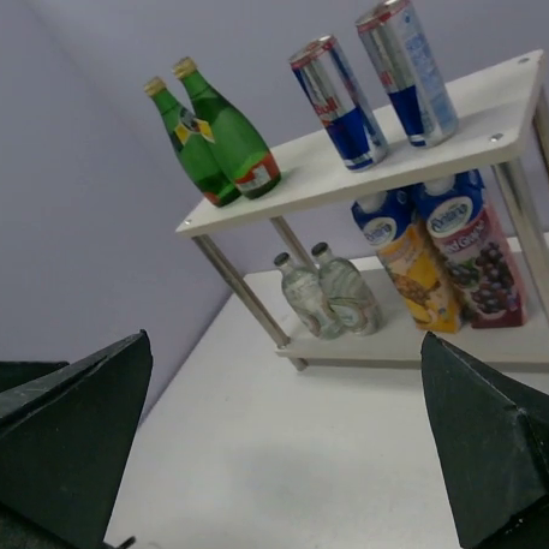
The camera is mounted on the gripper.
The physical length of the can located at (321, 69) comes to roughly 5.4 inches.
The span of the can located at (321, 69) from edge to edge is 2.0 inches.
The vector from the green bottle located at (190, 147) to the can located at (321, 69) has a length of 9.5 inches.
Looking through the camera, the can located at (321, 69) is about 17.9 inches away.
